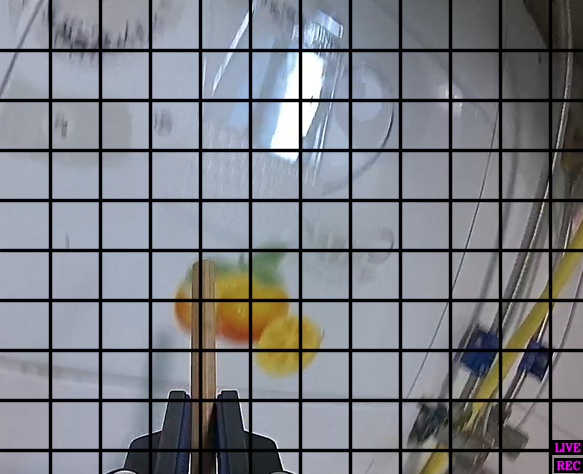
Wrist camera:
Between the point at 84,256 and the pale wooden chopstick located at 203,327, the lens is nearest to the pale wooden chopstick located at 203,327.
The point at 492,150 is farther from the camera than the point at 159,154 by 6 inches.
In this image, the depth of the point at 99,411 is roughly 6 inches.
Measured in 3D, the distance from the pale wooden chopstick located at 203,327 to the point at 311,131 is 5 inches.
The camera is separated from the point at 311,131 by 8 inches.
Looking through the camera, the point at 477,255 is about 13 inches away.
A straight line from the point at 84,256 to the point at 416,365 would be 11 inches long.
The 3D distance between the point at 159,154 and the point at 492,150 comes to 11 inches.
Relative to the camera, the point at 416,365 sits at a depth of 12 inches.
